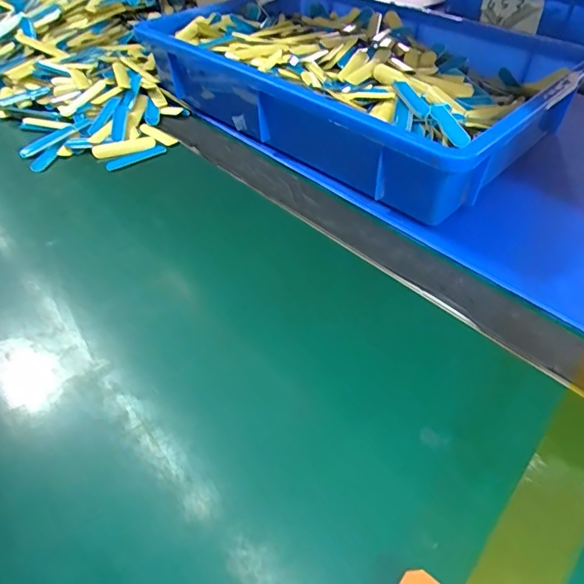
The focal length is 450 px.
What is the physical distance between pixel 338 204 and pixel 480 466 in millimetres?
243

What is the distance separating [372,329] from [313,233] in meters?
0.107

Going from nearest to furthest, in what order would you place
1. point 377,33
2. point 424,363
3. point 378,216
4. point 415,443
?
point 415,443 < point 424,363 < point 378,216 < point 377,33

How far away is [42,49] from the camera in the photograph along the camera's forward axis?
63.4 cm

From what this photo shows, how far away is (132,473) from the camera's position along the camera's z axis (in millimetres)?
249

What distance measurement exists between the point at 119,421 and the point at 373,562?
0.157 metres

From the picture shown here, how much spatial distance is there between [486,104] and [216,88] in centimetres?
32.9

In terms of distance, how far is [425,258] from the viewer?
1.162ft

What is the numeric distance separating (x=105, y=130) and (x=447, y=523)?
0.483 metres

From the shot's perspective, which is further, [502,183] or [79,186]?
[79,186]

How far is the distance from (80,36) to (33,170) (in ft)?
0.961

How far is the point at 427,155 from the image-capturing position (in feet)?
1.068

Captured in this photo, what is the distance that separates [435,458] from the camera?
0.813 ft

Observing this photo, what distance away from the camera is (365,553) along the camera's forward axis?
0.221 meters

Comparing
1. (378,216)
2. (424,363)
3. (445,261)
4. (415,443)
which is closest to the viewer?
(415,443)

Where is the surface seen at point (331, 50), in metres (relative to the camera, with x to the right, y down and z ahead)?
(0.043, -0.261, 0.481)

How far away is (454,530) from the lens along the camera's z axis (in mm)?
223

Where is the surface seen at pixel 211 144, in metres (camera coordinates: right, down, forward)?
(-0.089, -0.165, 0.506)

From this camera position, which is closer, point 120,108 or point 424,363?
point 424,363

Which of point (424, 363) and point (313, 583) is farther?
point (424, 363)

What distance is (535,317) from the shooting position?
0.311 m

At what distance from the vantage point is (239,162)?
0.463 meters

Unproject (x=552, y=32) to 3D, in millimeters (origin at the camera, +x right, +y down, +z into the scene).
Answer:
(399, -398, 673)
